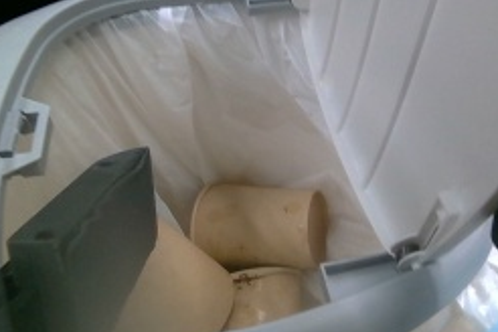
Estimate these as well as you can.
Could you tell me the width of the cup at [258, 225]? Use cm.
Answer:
Around 5.4 cm, I'd say.
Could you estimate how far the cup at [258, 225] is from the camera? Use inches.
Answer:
11.8 in.
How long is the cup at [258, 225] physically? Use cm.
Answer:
Approximately 9.4 cm.
